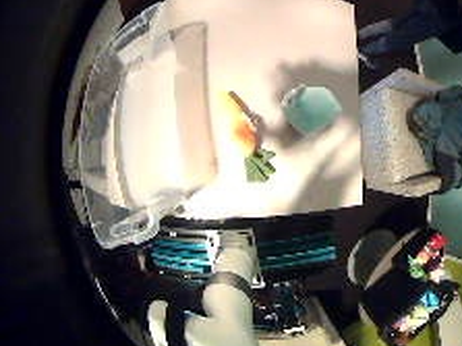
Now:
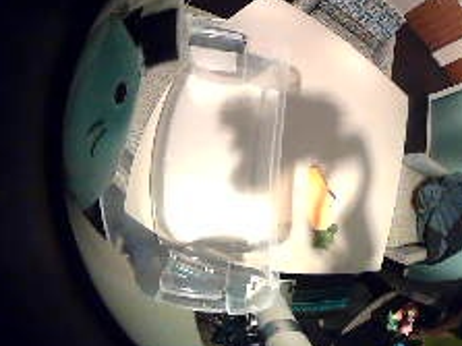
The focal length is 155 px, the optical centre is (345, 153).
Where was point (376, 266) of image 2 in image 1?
[354, 199]
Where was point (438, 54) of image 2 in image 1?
out of view
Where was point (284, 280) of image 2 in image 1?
[239, 230]
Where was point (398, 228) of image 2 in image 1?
[400, 159]
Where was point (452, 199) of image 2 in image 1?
[456, 116]
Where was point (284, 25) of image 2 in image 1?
out of view
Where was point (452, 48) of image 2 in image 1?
out of view
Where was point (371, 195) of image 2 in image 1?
hidden
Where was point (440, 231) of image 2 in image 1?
[450, 154]
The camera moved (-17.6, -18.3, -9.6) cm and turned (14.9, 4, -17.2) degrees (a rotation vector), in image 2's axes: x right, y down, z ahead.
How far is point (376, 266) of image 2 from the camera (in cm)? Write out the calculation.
In image 1: (354, 199)
Lens distortion: too large to triangulate
Estimated depth ≈ 49.8 cm
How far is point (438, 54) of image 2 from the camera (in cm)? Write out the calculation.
In image 1: out of view, so can't triangulate
Estimated depth ≈ 361.5 cm
